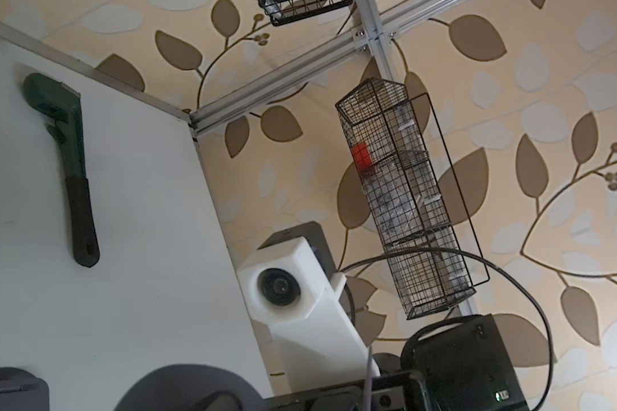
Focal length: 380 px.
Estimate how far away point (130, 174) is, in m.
0.566
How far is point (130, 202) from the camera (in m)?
0.549
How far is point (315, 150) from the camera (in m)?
0.802
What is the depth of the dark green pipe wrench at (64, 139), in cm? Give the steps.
Real size ≈ 20.7 cm
Edge pixels: (45, 76), (99, 249)
Apparent size = √((99 - 45)² + (249 - 76)²) = 181 px
Distance from the camera = focal length × real size / apparent size = 380 × 20.7 / 181 = 43.5 cm
